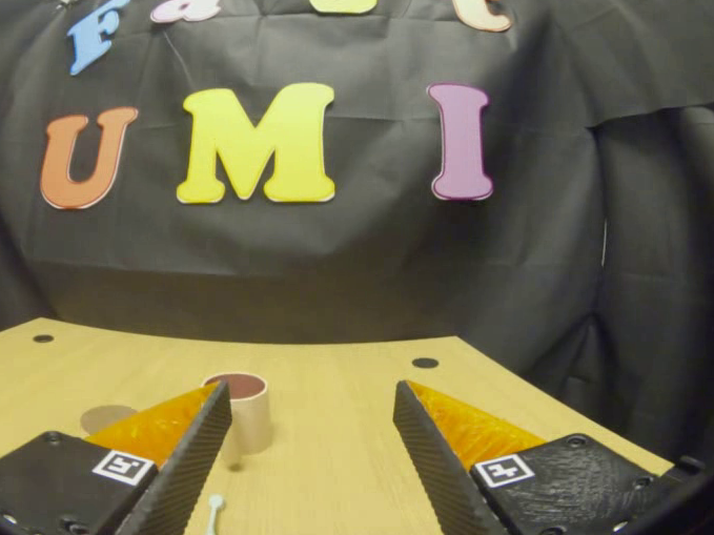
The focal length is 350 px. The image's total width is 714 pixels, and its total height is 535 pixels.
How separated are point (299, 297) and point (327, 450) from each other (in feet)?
1.370

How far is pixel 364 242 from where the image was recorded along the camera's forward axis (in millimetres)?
712

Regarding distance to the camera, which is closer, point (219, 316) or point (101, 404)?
point (101, 404)

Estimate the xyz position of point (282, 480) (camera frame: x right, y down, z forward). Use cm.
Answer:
(-7.1, 26.5, 28.9)

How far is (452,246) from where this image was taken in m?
0.733

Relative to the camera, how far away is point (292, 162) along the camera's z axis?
0.692 metres

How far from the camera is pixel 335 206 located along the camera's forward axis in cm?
70.6

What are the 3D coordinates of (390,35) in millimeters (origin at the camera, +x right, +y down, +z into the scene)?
(112, -694, 695)

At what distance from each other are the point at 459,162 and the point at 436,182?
7.7cm

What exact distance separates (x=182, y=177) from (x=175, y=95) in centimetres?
25.4

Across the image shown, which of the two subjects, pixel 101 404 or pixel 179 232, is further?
pixel 179 232

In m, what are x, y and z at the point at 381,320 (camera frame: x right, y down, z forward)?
(0.056, 0.136, 0.756)

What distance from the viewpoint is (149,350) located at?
1.914 feet

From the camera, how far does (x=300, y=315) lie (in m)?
0.729

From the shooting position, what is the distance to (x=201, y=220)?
668mm

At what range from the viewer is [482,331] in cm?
77.3

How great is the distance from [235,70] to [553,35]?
983 millimetres

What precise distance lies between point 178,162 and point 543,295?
37.28 inches

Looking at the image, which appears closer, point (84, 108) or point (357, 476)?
point (357, 476)

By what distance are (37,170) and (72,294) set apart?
417 mm

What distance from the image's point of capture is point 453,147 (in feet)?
2.260
